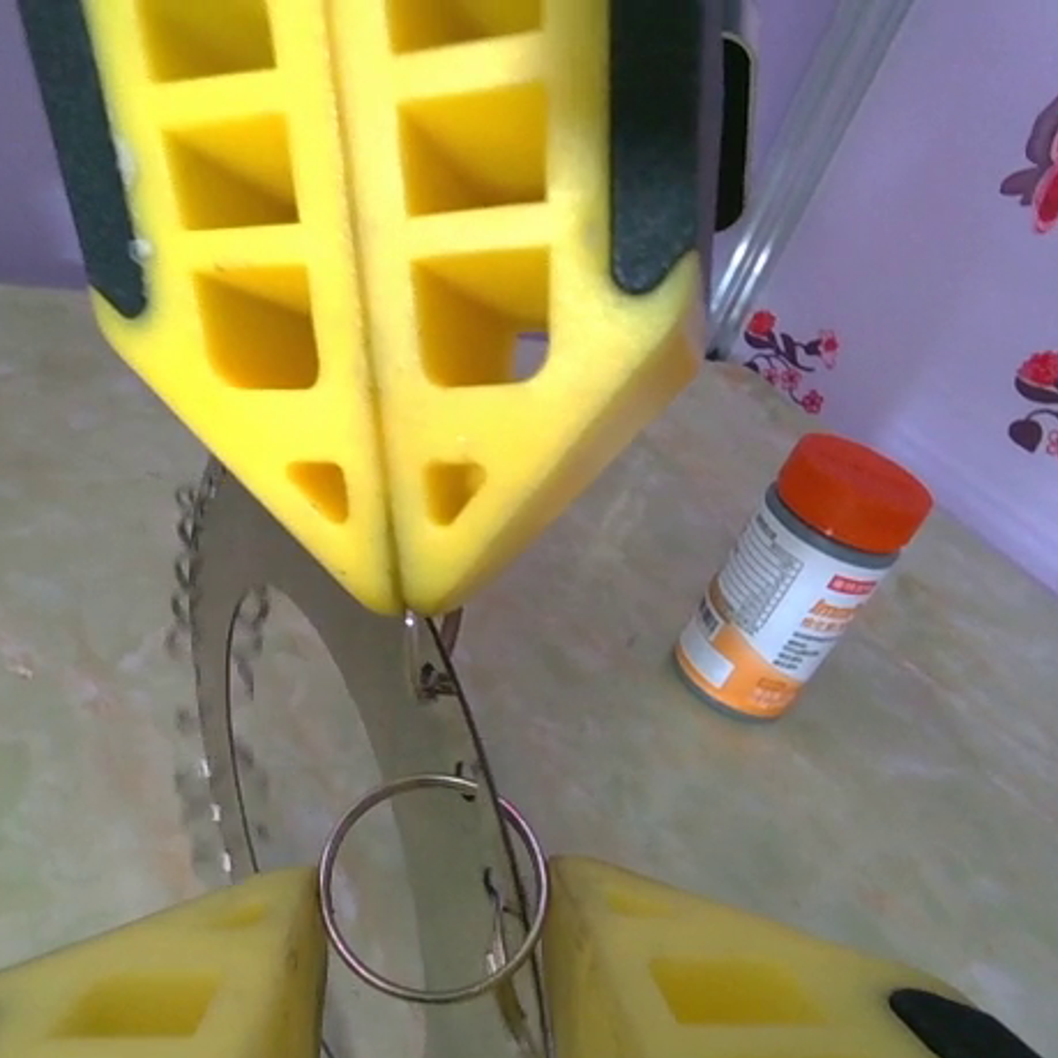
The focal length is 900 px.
Q1. How wide must the gripper open to fit around the bottle?
A1. 2.0 in

Q2. the depth at the metal strip at [854, 47]?
A2. 26.9 in

Q3. Quick one: depth of the bottle?
A3. 12.3 in

Q4. how long the bottle in real life
A4. 4.5 in

